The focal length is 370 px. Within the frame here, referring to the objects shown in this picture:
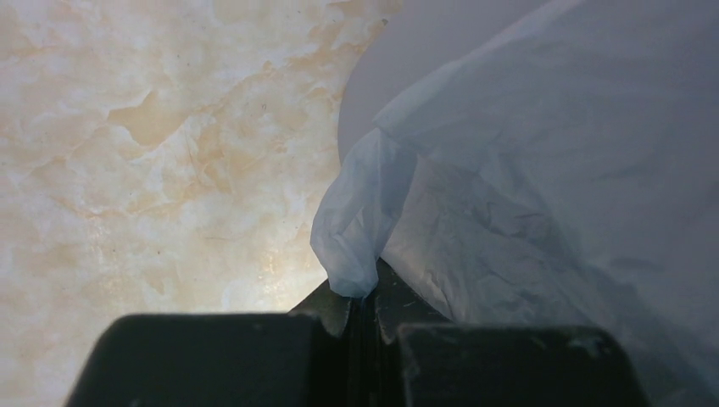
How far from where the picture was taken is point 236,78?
0.230 meters

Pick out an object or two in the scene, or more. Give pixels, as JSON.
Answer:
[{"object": "thin translucent pale-blue plastic bag", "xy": [543, 170]}]

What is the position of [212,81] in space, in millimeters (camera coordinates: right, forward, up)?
(-95, 227, 76)

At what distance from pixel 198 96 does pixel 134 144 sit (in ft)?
0.158

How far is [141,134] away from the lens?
21.9 cm

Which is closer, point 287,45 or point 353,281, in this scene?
point 353,281

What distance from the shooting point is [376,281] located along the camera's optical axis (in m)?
0.104

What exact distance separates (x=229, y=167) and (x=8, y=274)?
0.138 metres

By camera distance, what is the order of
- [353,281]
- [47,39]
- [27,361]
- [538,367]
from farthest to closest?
1. [27,361]
2. [47,39]
3. [353,281]
4. [538,367]

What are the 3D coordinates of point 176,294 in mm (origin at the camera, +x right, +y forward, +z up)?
(-124, 239, -60)

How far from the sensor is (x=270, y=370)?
3.2 centimetres

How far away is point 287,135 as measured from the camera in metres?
0.245

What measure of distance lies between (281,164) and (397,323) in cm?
19.0

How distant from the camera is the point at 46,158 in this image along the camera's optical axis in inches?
8.15

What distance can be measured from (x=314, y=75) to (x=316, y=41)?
0.021 metres

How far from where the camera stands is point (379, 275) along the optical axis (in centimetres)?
11.0

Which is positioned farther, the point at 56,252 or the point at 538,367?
the point at 56,252

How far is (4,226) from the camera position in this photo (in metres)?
0.206
